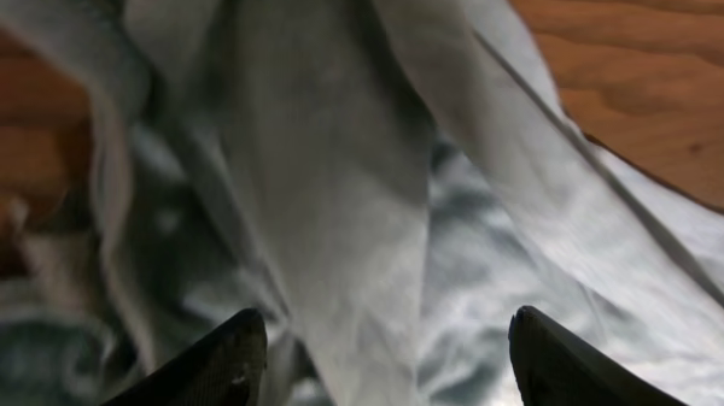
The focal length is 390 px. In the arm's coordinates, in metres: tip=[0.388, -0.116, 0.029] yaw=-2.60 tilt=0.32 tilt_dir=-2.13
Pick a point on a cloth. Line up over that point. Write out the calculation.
Cloth: pixel (355, 183)
Spot straight below the gripper: (360, 270)
Offset right in the image ≈ 0.000 m
Offset up in the image ≈ 0.027 m
Image right, in the arm's axes = (cos(yaw), sin(yaw)) = (cos(-2.60), sin(-2.60)) = (-0.857, -0.516)
Image up, in the arm's axes = (-sin(yaw), cos(yaw)) = (0.516, -0.857)
Move = offset right × image right + offset up × image up = 0.000 × (-0.857, -0.516) + 0.027 × (0.516, -0.857) = (0.014, -0.023) m
Target = tip + move = (0.388, -0.116) + (0.014, -0.023) = (0.402, -0.139) m
Length of the move = √(0.014² + (-0.023)²) = 0.027 m
Lined up before moving (within 0.02 m)? 0.027 ≥ 0.02, so no
